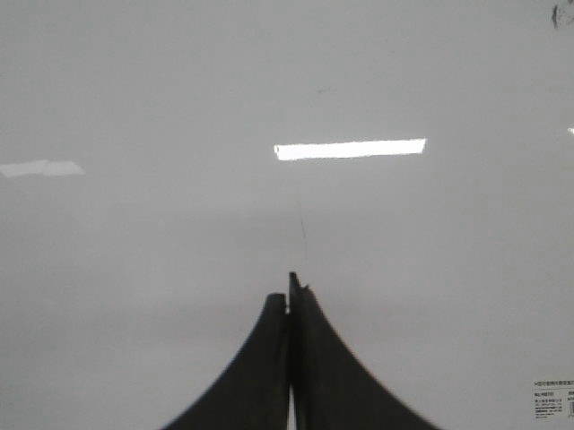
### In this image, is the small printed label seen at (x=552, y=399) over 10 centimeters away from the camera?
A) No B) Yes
B) Yes

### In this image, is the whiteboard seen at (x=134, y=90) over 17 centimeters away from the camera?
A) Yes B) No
A) Yes

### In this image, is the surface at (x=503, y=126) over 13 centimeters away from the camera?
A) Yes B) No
A) Yes

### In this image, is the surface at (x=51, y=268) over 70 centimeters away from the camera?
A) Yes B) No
B) No

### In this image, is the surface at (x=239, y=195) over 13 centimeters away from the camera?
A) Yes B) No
A) Yes

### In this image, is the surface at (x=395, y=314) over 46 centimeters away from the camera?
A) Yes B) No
B) No

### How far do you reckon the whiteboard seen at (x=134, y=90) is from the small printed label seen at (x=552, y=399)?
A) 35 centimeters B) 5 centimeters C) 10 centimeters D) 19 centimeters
A) 35 centimeters

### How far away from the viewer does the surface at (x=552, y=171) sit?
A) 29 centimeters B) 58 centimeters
A) 29 centimeters

